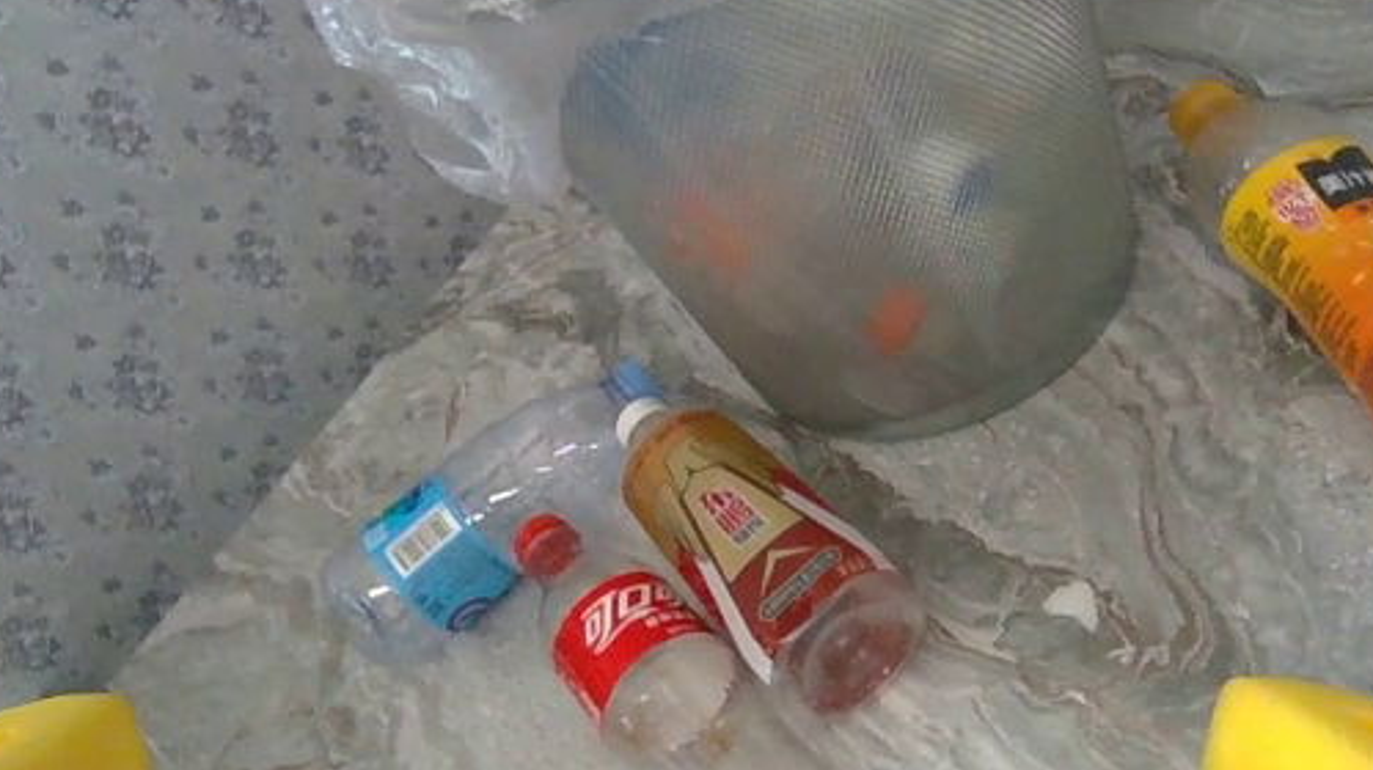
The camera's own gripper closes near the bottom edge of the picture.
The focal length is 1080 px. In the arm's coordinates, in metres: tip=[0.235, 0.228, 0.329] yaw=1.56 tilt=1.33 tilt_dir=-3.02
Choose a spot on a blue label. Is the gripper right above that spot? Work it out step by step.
Blue label: pixel (422, 540)
Where the gripper would land: below the picture
Offset right in the picture: about -0.263 m
Offset up in the picture: about 0.281 m
Picture right, in the arm's axes = (cos(yaw), sin(yaw)) = (cos(1.56), sin(1.56)) = (0.011, 1.000)
Picture up, in the arm's axes = (-sin(yaw), cos(yaw)) = (-1.000, 0.011)
Move = offset right * picture right + offset up * picture up = -0.263 * (0.011, 1.000) + 0.281 * (-1.000, 0.011) = (-0.284, -0.260) m
Target = tip + move = (0.235, 0.228) + (-0.284, -0.260) = (-0.049, -0.032) m
Length of the move = sqrt((-0.284)^2 + (-0.260)^2) = 0.385 m
Lined up (within 0.02 m)? 0.385 >= 0.02, so no
